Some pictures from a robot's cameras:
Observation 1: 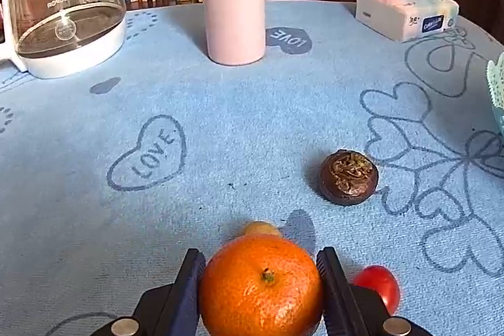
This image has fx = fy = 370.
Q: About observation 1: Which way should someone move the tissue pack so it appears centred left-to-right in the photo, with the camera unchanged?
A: Left.
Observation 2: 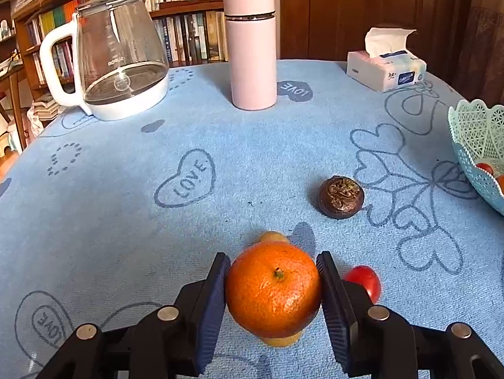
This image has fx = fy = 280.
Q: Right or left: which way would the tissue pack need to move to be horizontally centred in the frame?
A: Left.
